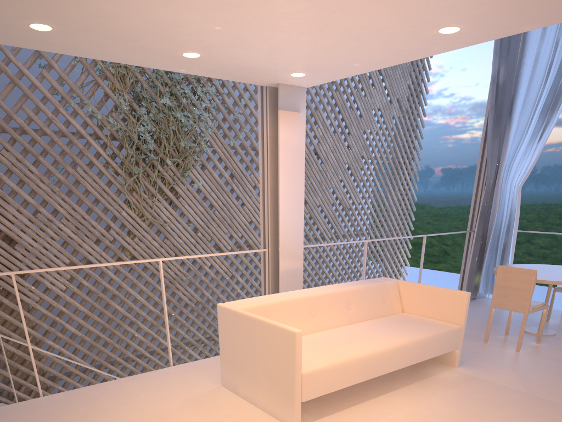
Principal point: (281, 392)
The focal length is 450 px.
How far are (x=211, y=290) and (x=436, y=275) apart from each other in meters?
9.21

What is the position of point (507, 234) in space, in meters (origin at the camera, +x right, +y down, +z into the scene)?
(1.56, -1.08, 3.10)

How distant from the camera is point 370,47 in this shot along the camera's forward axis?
4.70 ft

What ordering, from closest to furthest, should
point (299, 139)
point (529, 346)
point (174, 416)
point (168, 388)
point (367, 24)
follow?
point (367, 24) → point (174, 416) → point (168, 388) → point (299, 139) → point (529, 346)

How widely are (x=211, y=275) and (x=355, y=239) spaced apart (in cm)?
197

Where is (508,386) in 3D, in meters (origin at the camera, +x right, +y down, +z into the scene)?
(0.95, -0.03, 1.89)

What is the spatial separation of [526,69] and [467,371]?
218 cm

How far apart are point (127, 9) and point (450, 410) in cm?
155

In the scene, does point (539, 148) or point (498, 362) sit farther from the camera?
point (539, 148)

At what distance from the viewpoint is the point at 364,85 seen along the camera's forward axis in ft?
14.4

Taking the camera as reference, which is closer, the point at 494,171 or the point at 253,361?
the point at 253,361

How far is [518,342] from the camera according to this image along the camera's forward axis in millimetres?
2287

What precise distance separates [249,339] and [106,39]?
3.27ft

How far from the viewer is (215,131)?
345 centimetres

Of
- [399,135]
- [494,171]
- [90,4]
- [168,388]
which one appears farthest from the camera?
[399,135]

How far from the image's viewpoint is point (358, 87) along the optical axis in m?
4.35

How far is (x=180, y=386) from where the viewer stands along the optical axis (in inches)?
74.8

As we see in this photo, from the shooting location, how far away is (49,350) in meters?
3.13

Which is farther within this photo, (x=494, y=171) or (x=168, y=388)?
(x=494, y=171)

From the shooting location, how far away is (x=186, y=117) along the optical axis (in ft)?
10.3

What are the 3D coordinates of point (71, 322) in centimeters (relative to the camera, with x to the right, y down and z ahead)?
(-148, -50, 318)

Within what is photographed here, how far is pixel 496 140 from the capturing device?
291 centimetres

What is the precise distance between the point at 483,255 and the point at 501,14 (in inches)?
88.7
